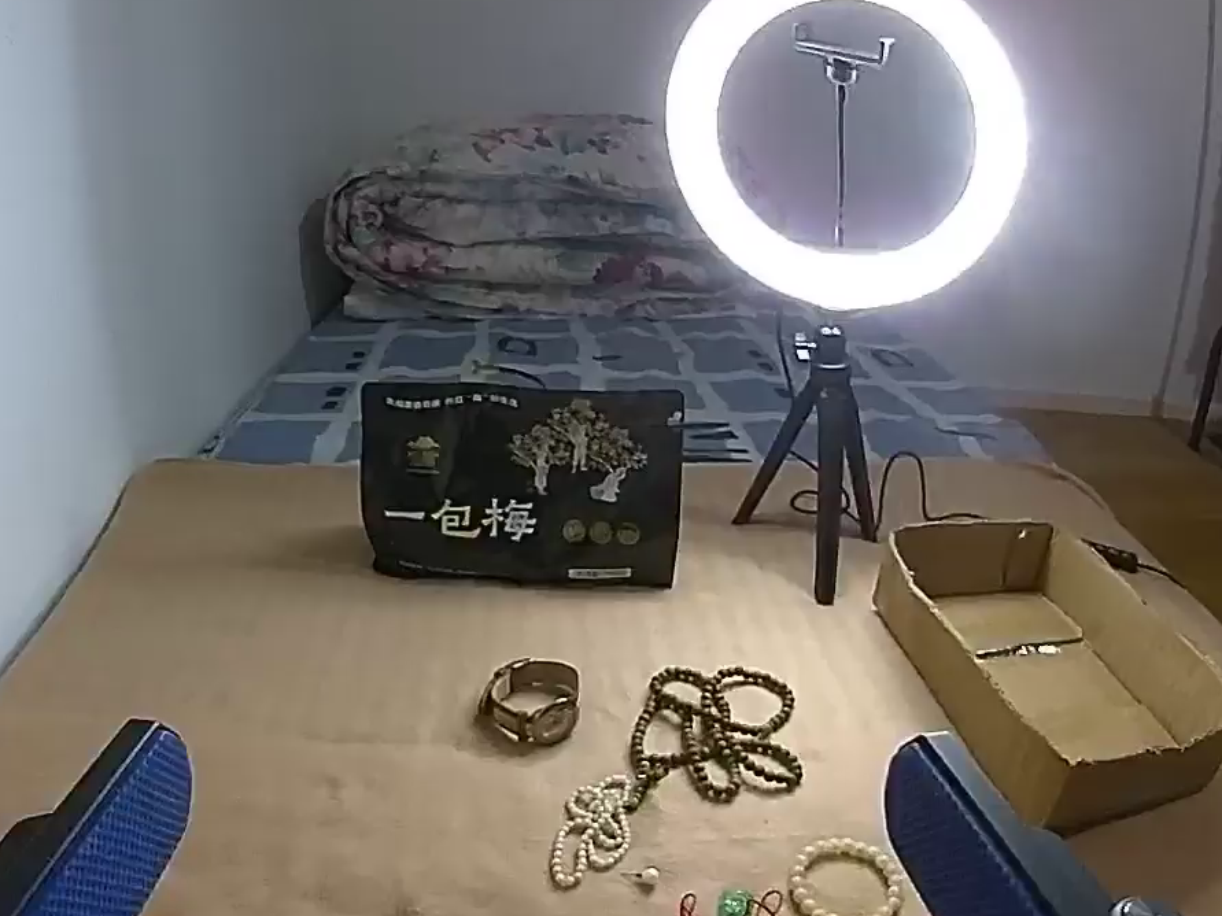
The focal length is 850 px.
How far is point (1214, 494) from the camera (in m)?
1.476
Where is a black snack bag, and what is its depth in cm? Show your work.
Pixel: (476, 479)
Opposite edges: (361, 478), (679, 489)
Apparent size = sqrt((679 - 361)^2 + (489 - 478)^2) = 318 px
Actual size: about 23.2 cm
Distance = focal length * actual size / apparent size = 850 * 23.2 / 318 = 62.0 cm
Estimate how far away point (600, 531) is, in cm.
61.1
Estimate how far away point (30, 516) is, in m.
0.564
